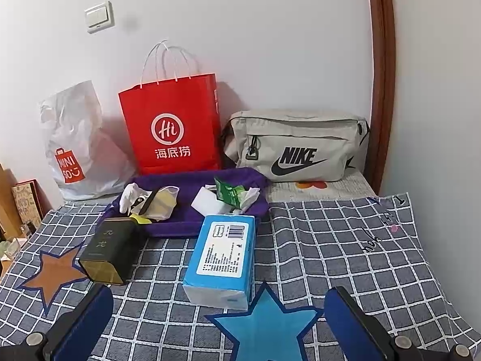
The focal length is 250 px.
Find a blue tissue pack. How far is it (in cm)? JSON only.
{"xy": [224, 255], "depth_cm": 36.5}
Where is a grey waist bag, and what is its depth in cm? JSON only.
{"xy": [299, 146], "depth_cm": 56.5}
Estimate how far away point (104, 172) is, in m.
0.605
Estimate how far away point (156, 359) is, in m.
0.296
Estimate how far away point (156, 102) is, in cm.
54.6
